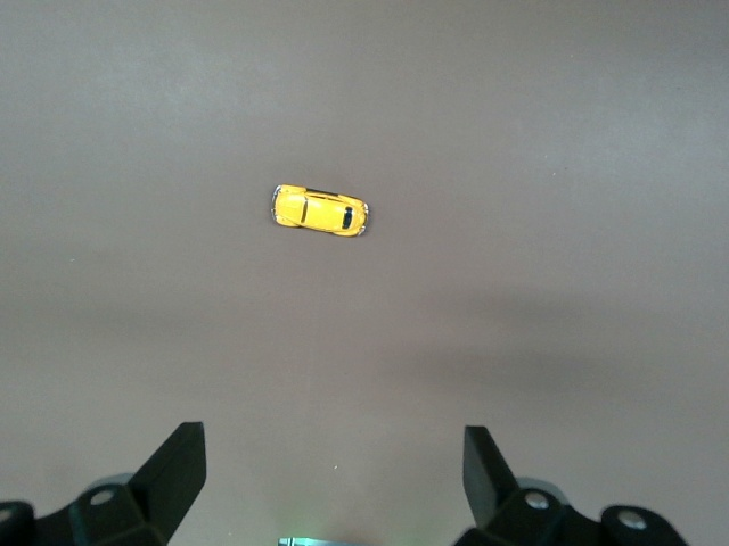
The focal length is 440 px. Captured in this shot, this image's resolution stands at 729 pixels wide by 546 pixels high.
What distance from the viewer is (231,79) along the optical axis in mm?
495

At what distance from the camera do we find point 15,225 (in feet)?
1.743

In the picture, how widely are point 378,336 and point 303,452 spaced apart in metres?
0.198

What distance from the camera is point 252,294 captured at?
553 mm

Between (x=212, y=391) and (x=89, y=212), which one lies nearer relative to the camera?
(x=89, y=212)

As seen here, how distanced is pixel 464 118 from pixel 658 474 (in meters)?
0.558

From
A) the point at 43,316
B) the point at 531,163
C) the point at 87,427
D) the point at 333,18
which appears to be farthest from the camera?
the point at 87,427

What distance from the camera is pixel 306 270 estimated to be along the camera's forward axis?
54.7 cm

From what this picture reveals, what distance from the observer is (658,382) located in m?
0.580

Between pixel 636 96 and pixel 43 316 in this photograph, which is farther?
pixel 43 316

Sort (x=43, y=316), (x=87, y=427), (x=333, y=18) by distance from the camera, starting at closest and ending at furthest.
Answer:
(x=333, y=18) → (x=43, y=316) → (x=87, y=427)

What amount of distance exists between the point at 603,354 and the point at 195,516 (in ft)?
1.999

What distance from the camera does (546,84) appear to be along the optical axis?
0.498m

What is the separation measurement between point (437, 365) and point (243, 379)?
10.08 inches

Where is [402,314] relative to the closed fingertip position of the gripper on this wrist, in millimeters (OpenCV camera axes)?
(55, -9, 396)

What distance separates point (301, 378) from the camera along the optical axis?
578 millimetres

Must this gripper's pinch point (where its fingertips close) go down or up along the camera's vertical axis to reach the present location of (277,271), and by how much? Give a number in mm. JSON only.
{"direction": "up", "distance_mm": 64}

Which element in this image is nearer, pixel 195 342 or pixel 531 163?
pixel 531 163

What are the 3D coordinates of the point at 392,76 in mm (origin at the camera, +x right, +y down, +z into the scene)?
(28, -224, 496)

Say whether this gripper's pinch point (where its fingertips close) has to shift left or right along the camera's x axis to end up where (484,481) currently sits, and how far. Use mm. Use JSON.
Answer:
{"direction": "right", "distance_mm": 43}

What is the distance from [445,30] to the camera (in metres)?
0.484

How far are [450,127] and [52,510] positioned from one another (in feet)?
2.468

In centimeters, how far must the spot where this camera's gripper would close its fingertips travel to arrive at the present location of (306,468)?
49.7

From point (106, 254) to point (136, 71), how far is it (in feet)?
0.719

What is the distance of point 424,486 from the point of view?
24.22 inches

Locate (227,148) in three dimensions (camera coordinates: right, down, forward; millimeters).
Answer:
(-164, -148, 513)

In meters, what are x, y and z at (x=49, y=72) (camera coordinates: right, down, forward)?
(-0.358, -0.229, 0.493)
